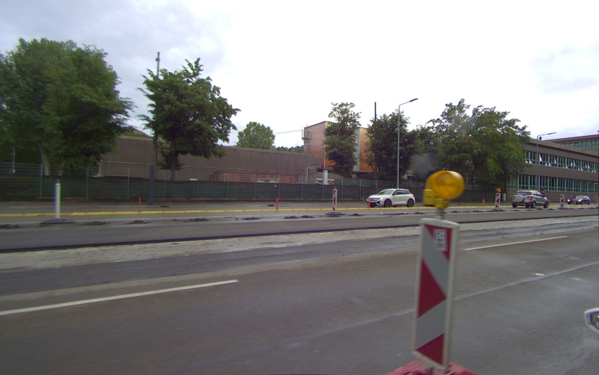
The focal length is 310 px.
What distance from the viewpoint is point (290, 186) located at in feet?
98.1

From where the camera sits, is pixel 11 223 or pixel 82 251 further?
pixel 11 223

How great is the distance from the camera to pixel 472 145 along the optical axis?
40.8 metres

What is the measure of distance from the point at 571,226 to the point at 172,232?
52.9ft

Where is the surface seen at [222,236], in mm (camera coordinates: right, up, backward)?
(-2238, -1259, -8653)

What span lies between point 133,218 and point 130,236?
3.99 m

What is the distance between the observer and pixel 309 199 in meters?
30.7

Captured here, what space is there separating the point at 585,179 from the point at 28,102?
11737cm

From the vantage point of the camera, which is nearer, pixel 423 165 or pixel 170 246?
pixel 170 246

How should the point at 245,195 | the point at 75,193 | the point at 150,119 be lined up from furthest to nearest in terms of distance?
the point at 245,195, the point at 150,119, the point at 75,193

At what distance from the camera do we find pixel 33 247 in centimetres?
666

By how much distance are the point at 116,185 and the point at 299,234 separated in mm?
18822

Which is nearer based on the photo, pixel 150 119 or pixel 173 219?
pixel 173 219

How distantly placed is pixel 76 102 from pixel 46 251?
686 inches

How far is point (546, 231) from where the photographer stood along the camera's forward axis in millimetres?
11287

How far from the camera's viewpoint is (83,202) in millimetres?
19286

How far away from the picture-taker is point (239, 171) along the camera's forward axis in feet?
138

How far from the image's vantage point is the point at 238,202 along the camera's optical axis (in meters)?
23.0

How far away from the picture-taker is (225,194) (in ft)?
87.5

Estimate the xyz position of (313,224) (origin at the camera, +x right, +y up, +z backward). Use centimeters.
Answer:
(43, -121, -1116)

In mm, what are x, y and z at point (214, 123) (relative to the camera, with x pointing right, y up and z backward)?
(-7252, 5291, -25619)

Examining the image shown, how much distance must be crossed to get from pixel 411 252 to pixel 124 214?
11.5 meters

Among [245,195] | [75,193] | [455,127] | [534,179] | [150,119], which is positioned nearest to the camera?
[75,193]
